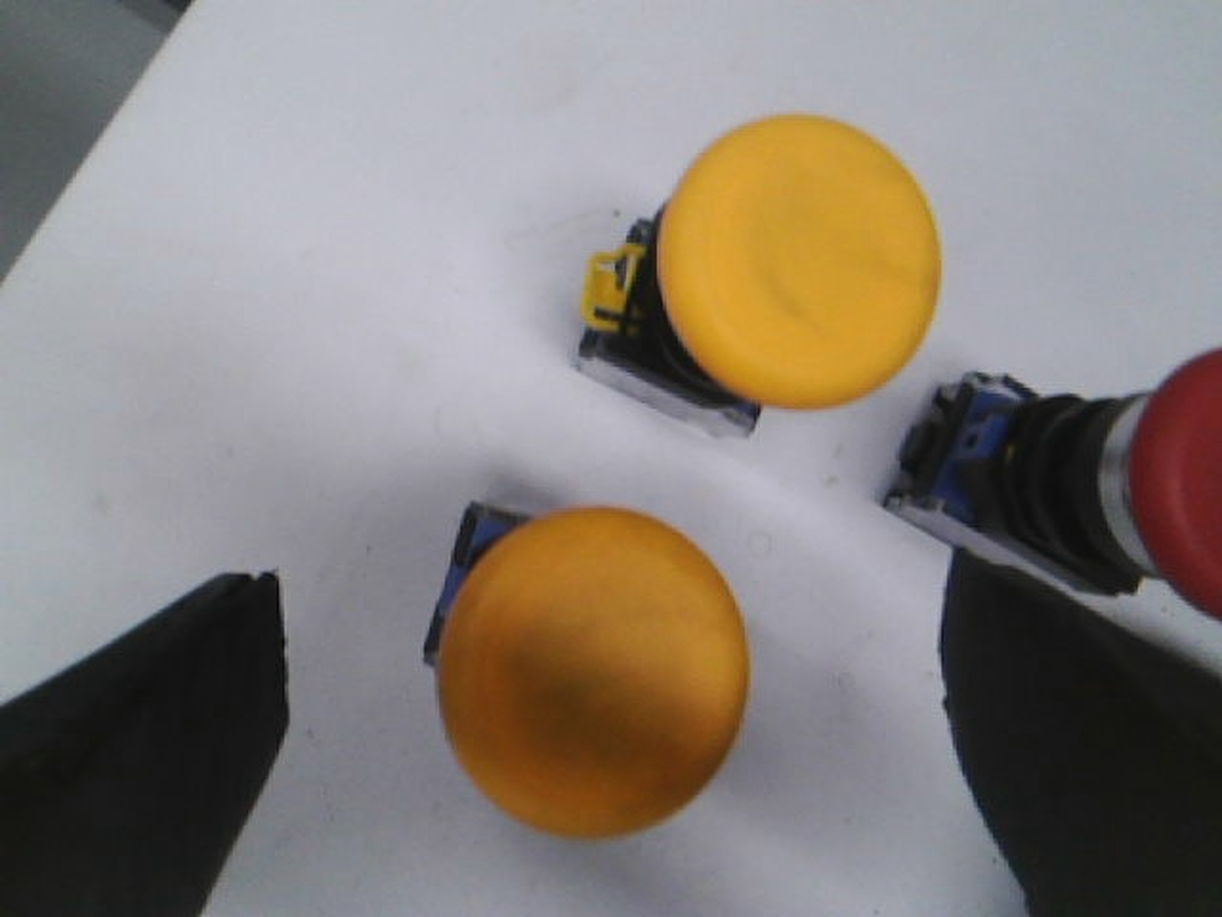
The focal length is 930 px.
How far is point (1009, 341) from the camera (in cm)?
21.0
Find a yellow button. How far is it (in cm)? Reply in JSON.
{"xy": [590, 667], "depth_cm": 11.3}
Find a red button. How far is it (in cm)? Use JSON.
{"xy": [1129, 488], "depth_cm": 13.2}
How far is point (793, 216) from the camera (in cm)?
12.3
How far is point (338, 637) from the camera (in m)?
0.18
